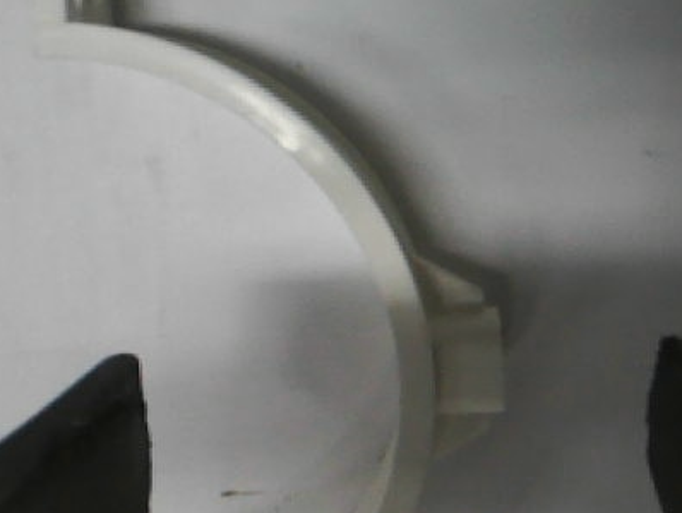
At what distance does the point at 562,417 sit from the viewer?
0.534 ft

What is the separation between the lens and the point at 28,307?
0.168m

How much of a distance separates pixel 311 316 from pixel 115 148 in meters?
0.048

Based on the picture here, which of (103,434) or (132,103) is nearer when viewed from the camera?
(103,434)

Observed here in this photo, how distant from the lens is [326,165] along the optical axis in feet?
0.453

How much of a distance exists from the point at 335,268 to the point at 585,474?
6.2 centimetres

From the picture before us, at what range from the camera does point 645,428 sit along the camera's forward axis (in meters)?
0.162

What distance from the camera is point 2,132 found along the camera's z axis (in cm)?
16.2

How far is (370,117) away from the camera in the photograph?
6.09 inches

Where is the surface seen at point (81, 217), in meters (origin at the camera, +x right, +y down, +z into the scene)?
(-0.049, -0.008, 0.164)

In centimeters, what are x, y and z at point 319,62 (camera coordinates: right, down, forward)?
(-0.4, -3.6, 15.4)

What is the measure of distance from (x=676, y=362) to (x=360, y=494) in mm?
81

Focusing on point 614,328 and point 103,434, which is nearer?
point 103,434

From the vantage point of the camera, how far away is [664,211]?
15.3 centimetres

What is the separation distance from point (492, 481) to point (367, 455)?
0.025 metres

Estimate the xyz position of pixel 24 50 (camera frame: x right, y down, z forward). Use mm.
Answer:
(-58, -38, 159)

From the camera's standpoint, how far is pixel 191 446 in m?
0.170

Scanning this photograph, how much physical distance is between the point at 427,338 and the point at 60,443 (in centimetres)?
6.7

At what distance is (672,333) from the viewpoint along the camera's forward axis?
158 mm

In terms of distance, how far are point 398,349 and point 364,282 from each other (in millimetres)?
20
